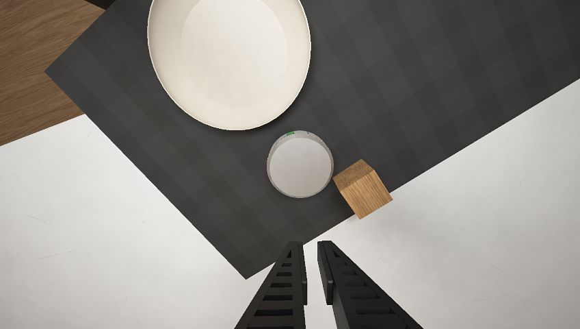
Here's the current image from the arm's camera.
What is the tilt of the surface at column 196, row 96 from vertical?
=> 63 degrees
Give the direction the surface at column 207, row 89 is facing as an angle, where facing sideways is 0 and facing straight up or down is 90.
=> 90 degrees
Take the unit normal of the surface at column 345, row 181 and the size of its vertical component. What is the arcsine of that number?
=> 0 degrees
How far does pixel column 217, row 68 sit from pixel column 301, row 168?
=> 16 cm
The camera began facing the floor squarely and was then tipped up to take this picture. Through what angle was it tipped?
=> 17 degrees
